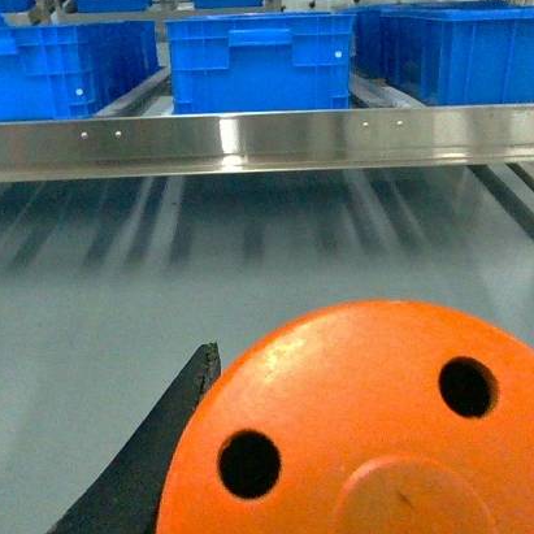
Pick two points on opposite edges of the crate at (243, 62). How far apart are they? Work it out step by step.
Real span ≈ 29.7 cm
Edges: (172, 65), (348, 60)
Span in the image = √((348 − 172)² + (65 − 60)²) = 176 px
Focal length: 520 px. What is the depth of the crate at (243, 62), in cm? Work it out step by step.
Depth = focal length × real span / span in the image = 520 × 29.7 / 176 = 87.8 cm
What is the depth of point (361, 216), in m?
1.31
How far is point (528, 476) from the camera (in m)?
0.06
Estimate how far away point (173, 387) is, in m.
0.10
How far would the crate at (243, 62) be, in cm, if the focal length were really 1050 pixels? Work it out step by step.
Depth = focal length × real span / span in the image = 1050 × 29.7 / 176 = 177.2 cm
